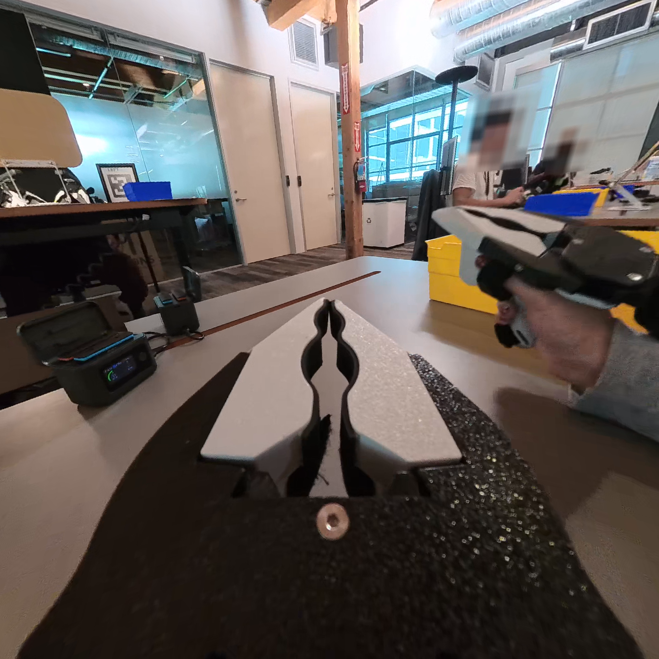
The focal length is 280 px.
how far away is the surface at (515, 22) from the camera in this shot
12.2 ft
how far away is the surface at (396, 389) from the camera in this shot
0.3 ft
how far away is the surface at (15, 170) from the camera in this shot
4.1 ft
how far away is the surface at (339, 25) from the camera in this shot
9.7 ft
how far away is the surface at (255, 15) from the camera in this shot
11.2 ft
how far away is the surface at (542, 28) from the camera in this shot
12.2 ft
